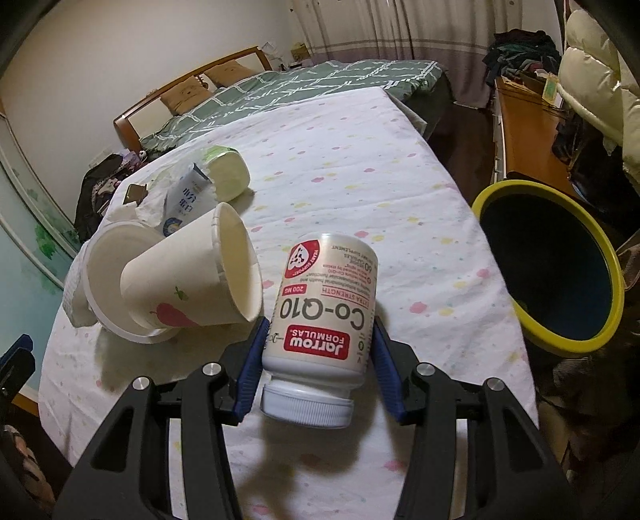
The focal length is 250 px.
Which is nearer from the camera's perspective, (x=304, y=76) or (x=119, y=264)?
(x=119, y=264)

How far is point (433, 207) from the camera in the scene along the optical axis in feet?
0.57

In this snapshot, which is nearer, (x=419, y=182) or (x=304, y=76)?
(x=419, y=182)

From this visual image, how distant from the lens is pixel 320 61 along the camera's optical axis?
2437 mm

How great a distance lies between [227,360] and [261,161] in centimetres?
26.5

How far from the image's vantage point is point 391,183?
0.20m

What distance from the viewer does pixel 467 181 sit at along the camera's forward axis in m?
1.32

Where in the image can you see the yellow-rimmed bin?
[556, 276]

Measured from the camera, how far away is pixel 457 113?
76.61 inches

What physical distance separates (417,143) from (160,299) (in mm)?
276

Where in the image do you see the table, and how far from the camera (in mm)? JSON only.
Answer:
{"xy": [400, 159], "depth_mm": 222}

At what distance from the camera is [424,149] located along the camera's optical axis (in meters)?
0.23

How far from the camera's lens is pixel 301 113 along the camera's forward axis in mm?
347

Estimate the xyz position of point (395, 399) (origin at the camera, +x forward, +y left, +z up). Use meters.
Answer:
(0.071, -0.026, -0.046)

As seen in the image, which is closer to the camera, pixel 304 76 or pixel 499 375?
pixel 499 375

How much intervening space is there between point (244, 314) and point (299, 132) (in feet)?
0.94

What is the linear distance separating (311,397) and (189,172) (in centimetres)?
18.9

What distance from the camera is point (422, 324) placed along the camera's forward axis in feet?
0.40

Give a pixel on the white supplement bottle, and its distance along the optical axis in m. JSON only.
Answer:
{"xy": [322, 316], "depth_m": 0.092}

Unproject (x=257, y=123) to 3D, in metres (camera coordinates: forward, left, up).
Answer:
(0.368, 0.105, 0.239)
